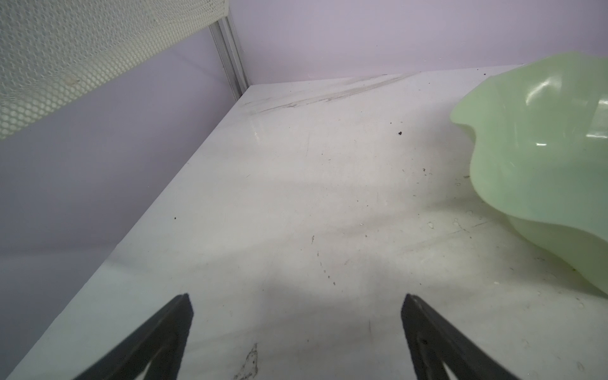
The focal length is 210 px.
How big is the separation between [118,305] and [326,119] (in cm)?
29.4

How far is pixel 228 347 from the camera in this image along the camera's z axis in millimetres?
145

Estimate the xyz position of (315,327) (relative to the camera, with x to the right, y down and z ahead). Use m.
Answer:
(0.011, 0.088, 0.143)

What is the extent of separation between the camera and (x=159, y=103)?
31.5 centimetres

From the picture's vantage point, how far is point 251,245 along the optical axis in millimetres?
194

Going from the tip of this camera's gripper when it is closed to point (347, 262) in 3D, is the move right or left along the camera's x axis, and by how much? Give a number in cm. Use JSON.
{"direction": "right", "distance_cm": 3.8}

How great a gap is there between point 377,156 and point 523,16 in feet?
1.01

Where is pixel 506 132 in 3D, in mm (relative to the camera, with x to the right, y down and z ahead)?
(180, -44, 185)

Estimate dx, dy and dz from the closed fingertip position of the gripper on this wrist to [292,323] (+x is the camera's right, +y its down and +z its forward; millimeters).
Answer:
(-4, 37, 53)

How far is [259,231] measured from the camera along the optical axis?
202 millimetres

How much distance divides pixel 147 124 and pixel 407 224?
34.4 cm

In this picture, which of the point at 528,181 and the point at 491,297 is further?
the point at 528,181

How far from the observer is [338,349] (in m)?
0.13

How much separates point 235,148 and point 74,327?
22.5 centimetres

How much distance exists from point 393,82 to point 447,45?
0.11 meters

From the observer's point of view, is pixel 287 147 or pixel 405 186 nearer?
pixel 405 186

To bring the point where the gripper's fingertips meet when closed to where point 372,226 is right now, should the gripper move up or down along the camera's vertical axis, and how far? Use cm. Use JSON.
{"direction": "up", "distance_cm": 1.9}

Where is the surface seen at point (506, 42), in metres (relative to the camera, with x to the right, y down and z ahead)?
(0.315, -0.204, 0.324)

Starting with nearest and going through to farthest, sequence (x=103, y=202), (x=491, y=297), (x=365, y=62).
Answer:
(x=491, y=297), (x=103, y=202), (x=365, y=62)

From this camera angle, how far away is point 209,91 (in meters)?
0.41

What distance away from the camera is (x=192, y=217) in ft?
0.76

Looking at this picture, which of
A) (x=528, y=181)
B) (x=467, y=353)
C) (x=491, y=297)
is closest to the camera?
(x=467, y=353)

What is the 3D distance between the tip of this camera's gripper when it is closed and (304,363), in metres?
0.06

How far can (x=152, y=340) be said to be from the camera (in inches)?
2.77

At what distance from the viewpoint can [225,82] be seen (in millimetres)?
447

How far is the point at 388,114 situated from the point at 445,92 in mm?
89

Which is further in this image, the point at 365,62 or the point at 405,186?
the point at 365,62
